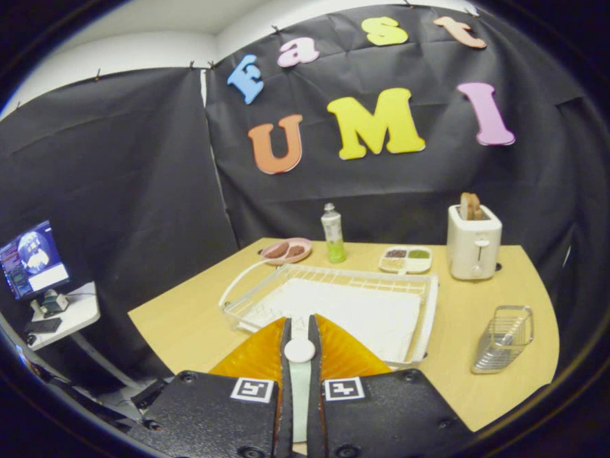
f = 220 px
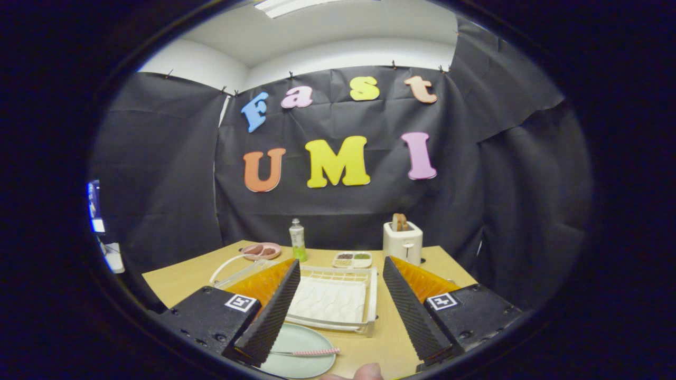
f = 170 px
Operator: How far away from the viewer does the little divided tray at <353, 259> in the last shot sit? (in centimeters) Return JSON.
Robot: {"answer_cm": 63.9}
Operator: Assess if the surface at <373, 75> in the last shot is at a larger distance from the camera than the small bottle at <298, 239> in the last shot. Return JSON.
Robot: {"answer": true}
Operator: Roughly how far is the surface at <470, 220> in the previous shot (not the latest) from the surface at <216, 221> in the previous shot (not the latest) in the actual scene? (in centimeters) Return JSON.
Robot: {"answer_cm": 111.7}
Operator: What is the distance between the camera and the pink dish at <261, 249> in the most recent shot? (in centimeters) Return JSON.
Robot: {"answer_cm": 71.9}
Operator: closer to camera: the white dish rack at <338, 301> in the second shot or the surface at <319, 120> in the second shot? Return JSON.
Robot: {"answer": "white dish rack at <338, 301> in the second shot"}
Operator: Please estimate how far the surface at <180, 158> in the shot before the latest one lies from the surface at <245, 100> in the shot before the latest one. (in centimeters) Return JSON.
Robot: {"answer_cm": 47.5}
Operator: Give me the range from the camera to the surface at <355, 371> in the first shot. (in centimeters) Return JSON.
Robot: {"answer_cm": 7.6}
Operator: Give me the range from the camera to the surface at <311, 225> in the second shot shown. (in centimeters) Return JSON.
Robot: {"answer_cm": 90.4}
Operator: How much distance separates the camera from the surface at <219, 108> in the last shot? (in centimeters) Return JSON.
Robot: {"answer_cm": 86.8}
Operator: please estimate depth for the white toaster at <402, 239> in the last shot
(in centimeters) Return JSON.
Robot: {"answer_cm": 51.6}
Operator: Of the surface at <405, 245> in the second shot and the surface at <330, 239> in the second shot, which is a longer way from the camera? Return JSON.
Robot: {"answer": "surface at <330, 239> in the second shot"}
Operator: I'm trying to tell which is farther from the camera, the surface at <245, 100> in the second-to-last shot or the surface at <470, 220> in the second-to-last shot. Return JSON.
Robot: {"answer": "surface at <245, 100> in the second-to-last shot"}
